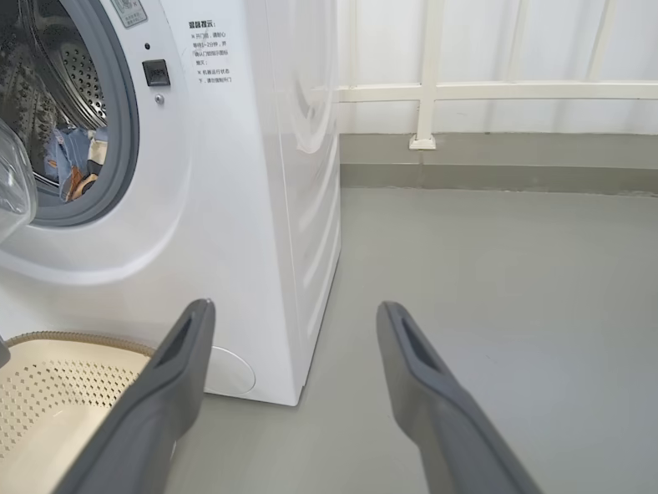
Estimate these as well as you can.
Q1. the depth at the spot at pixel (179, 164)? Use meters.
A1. 0.379 m

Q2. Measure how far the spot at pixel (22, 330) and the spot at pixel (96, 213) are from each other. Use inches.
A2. 11.0 in

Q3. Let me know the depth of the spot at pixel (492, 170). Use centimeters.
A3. 105.3 cm

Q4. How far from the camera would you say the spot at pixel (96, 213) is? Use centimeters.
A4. 43.2 cm

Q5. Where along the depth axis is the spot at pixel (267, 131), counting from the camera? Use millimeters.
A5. 355 mm

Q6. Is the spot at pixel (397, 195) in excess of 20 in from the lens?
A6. yes

